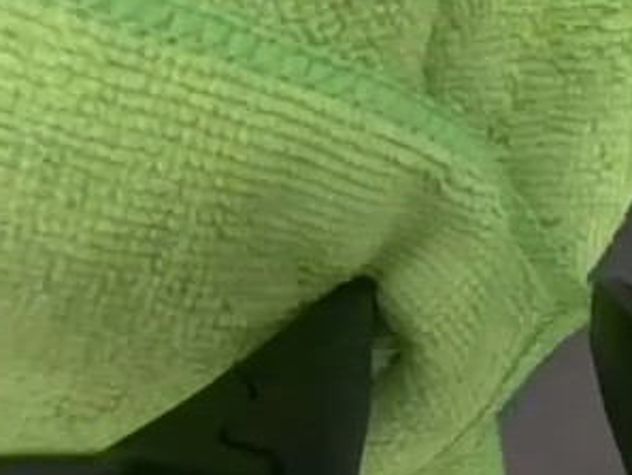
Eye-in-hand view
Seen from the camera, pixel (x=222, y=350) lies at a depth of 0.106 meters.
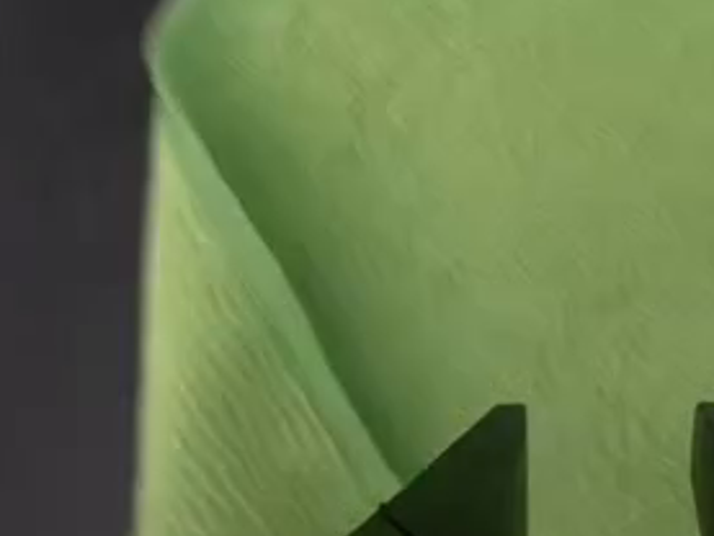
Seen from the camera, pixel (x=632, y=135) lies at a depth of 0.127 meters.
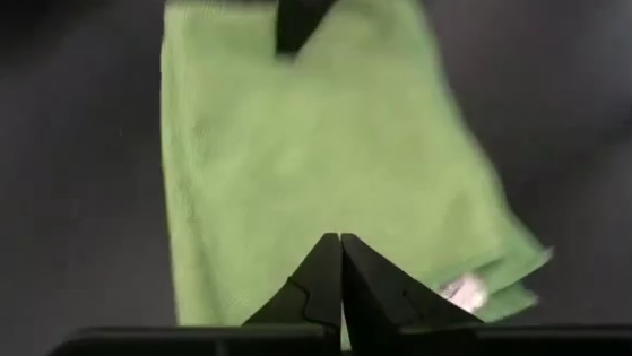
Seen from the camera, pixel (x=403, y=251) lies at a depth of 0.175 meters.
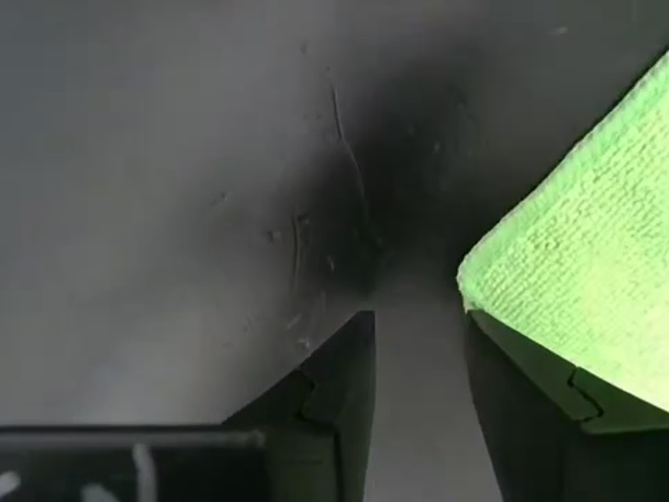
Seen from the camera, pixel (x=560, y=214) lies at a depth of 0.110 meters.
